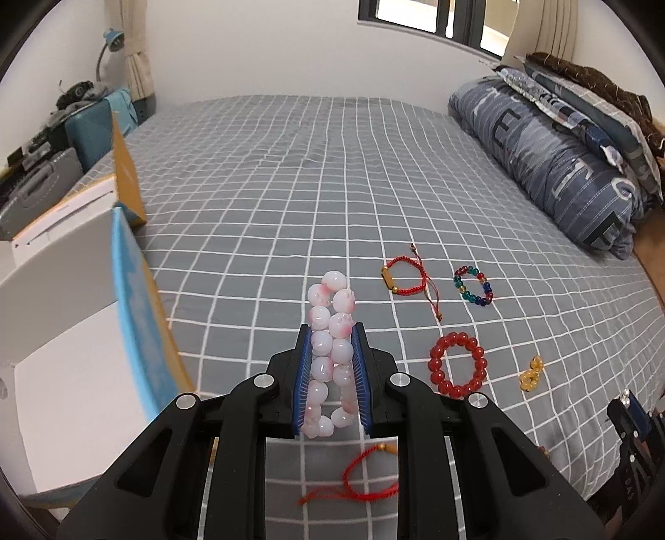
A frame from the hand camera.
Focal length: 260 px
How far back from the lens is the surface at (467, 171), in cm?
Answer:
63
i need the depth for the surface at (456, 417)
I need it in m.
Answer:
0.06
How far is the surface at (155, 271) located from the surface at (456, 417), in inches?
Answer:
14
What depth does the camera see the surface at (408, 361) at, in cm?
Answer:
23
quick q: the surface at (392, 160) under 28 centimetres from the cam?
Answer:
no
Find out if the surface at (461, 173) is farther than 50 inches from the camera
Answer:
no
